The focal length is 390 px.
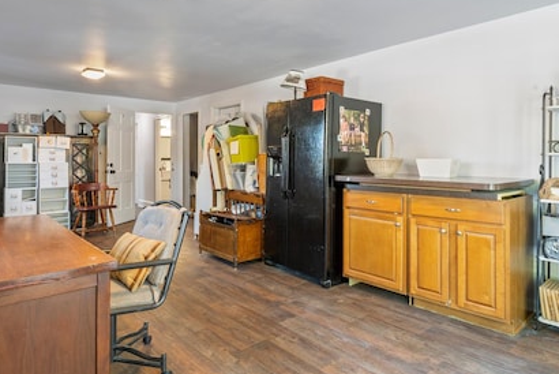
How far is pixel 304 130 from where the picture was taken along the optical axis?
3918 millimetres

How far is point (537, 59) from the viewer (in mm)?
3060

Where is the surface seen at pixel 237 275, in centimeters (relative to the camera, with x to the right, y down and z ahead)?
(-45, 92, 417)

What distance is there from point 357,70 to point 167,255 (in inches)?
126

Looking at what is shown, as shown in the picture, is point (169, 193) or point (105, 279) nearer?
point (105, 279)

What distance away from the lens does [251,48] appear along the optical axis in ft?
13.5

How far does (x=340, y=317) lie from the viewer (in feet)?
10.3

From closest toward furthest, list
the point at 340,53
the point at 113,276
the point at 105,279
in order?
the point at 105,279, the point at 113,276, the point at 340,53

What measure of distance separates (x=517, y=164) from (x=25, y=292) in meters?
3.49

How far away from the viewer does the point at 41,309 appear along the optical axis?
4.80ft

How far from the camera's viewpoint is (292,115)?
4.06m

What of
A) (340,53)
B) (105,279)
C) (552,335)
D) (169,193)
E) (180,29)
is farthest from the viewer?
(169,193)

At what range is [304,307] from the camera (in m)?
3.31

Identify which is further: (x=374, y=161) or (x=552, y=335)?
(x=374, y=161)

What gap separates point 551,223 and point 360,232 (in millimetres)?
1491

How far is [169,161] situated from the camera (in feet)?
28.1

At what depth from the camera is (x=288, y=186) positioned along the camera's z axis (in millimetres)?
4158

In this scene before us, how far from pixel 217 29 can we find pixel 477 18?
2.29 meters

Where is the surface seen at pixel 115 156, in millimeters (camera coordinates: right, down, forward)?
(-3014, -579, 7018)

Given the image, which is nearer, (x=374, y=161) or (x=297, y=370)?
(x=297, y=370)

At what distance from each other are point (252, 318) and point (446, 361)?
1.38m

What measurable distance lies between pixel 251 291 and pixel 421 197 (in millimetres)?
1756

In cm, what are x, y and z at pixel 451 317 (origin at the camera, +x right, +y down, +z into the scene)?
(135, 101, 312)
